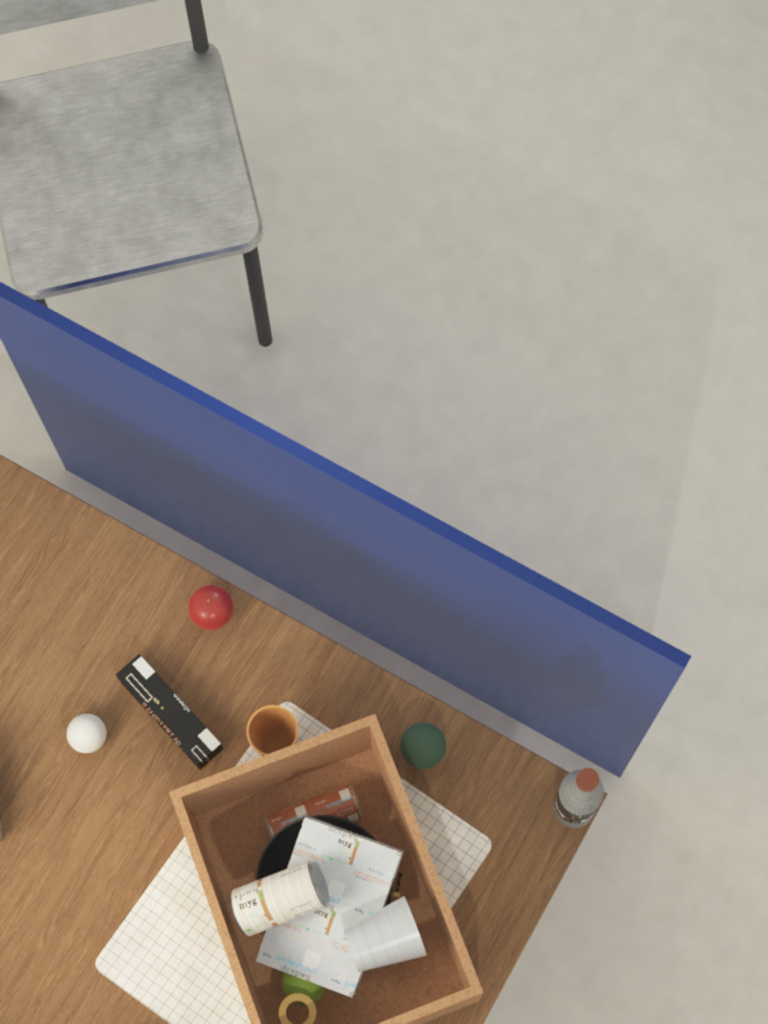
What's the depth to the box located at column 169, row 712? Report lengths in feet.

Around 9.3 feet

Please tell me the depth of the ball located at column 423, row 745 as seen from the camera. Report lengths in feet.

Around 9.2 feet

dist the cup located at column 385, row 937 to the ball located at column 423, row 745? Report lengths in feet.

Around 1.0 feet

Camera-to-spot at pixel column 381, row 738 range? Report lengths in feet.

Around 8.8 feet

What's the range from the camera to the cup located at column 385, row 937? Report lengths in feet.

Around 8.5 feet

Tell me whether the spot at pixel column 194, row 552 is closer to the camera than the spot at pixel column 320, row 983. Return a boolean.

False

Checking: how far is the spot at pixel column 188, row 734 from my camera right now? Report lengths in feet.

Around 9.3 feet

